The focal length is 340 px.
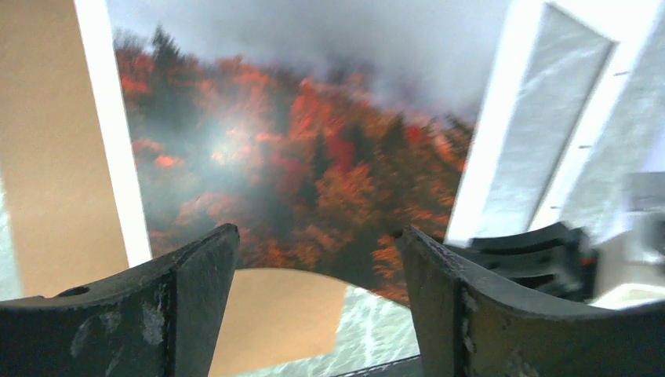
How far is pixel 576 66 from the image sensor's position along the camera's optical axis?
0.442 metres

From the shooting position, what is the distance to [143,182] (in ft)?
0.904

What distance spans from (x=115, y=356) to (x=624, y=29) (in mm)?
635

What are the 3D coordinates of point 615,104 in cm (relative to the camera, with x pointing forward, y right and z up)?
(51.2, 43.5, 13.2)

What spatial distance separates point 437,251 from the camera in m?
0.110

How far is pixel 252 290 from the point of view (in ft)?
1.182

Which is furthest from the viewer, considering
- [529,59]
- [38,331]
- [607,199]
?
[607,199]

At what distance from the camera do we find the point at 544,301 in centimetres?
6.9

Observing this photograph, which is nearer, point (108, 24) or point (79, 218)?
point (108, 24)

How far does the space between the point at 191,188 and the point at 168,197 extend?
0.020m

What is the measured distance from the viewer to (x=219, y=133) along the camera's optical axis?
0.280 meters

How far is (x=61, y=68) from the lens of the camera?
0.741 feet

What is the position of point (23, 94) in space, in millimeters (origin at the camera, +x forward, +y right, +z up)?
(223, -205, 64)

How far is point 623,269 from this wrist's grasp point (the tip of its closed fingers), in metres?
0.167

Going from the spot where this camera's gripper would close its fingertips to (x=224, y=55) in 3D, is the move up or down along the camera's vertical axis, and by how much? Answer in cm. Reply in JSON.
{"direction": "up", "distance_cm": 12.1}

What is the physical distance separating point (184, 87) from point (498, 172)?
39.6cm

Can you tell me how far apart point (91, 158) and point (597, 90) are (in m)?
0.618

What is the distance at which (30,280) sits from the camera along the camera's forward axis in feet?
0.879

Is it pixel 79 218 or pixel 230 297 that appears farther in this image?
pixel 230 297

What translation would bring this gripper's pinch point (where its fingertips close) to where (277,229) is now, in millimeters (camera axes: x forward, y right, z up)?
(187, -48, -21)

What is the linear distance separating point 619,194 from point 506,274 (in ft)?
1.972

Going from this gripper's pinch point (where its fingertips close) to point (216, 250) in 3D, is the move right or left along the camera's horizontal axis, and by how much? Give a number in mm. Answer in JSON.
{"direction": "left", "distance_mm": 34}

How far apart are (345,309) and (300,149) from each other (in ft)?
0.763

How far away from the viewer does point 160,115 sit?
0.852 ft

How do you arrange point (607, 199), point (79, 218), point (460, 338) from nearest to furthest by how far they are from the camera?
point (460, 338), point (79, 218), point (607, 199)

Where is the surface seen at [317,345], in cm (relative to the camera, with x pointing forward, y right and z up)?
(43.7, -1.8, -20.0)

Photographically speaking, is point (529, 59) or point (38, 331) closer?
point (38, 331)
